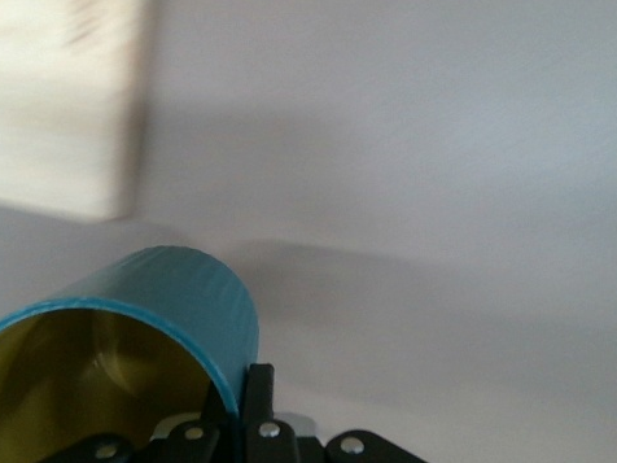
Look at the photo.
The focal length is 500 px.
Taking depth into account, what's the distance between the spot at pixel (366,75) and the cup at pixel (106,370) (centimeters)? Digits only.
18.0
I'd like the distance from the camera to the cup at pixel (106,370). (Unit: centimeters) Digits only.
21.2
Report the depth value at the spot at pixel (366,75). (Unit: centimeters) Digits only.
24.3
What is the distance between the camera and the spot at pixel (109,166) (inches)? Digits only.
9.7
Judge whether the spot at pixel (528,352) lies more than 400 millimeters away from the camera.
No.
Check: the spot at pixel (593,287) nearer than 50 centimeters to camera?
Yes.
